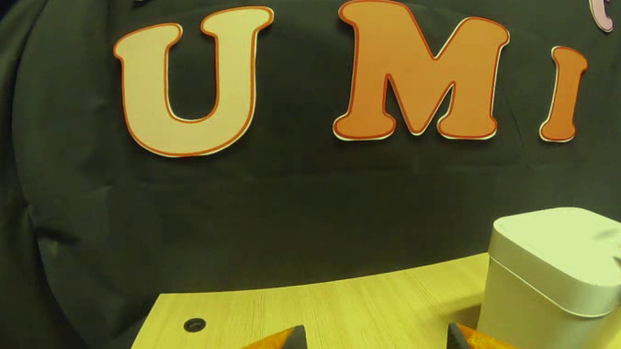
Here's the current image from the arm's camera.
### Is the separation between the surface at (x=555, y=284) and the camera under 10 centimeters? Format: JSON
{"estimate": false}

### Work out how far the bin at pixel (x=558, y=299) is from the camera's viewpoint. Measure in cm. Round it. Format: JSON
{"estimate_cm": 20}

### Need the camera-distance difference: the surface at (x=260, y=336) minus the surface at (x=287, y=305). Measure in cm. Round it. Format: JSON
{"estimate_cm": -9}

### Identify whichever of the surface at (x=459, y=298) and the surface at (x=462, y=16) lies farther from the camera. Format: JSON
{"estimate": "surface at (x=459, y=298)"}

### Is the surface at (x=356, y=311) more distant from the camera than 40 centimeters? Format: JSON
{"estimate": true}

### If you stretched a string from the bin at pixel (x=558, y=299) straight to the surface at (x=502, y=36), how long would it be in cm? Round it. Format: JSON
{"estimate_cm": 59}

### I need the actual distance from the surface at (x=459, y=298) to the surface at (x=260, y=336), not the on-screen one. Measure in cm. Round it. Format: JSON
{"estimate_cm": 45}

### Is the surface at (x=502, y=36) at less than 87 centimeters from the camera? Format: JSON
{"estimate": true}

